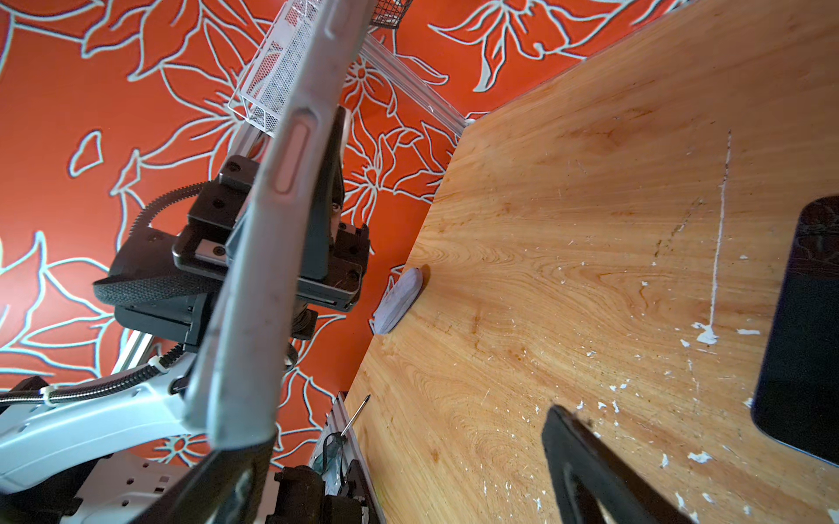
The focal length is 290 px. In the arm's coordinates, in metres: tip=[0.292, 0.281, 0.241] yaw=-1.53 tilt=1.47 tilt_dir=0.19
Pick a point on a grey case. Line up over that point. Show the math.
Grey case: pixel (272, 227)
Where the gripper would land: below the picture
Gap right in the picture ~ 0.040 m
Gap up in the picture ~ 0.002 m
Picture right, in the arm's axes = (cos(yaw), sin(yaw)) = (cos(-1.53), sin(-1.53)) = (0.041, -0.999)
Picture up, in the arm's axes = (-sin(yaw), cos(yaw)) = (0.999, 0.041)
Move = gap right * picture right + gap up * picture up = 0.040 * (0.041, -0.999) + 0.002 * (0.999, 0.041) = (0.004, -0.040) m
Goal = tip + move = (0.292, 0.281) + (0.004, -0.040) = (0.296, 0.241) m
Distance to move = sqrt(0.004**2 + (-0.040)**2) = 0.040 m
Lined up before the move (within 0.02 m)? 0.040 >= 0.02, so no
